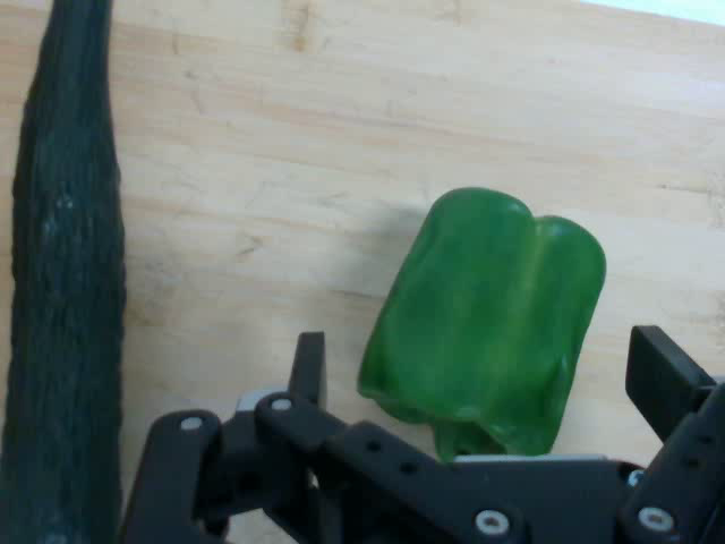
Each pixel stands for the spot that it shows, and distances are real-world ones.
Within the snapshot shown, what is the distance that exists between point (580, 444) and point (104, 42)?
0.224 m

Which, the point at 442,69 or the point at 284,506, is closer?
the point at 284,506

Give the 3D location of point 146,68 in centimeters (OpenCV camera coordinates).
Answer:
(-8.5, -7.9, 27.0)

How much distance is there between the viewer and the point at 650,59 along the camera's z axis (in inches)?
11.11

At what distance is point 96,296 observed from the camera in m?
0.226

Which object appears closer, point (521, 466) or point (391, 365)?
point (521, 466)

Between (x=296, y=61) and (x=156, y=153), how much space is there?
0.216 feet

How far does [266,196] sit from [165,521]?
0.170 meters

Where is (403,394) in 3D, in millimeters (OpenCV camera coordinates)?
(11, 35, 191)

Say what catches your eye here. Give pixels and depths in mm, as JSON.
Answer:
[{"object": "long dark green cucumber", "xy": [62, 296], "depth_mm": 220}, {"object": "glossy green bell pepper", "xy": [488, 323], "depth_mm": 197}]

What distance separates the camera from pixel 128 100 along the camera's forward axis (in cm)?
26.6

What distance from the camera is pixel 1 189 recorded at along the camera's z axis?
0.246m

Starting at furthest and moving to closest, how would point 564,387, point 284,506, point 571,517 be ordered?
point 564,387
point 284,506
point 571,517

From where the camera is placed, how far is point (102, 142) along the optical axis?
240 mm

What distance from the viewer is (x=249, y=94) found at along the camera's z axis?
10.62 inches

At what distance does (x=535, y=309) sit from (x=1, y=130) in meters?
0.198

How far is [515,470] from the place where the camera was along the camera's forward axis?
11.5 cm

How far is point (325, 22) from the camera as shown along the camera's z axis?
0.280m
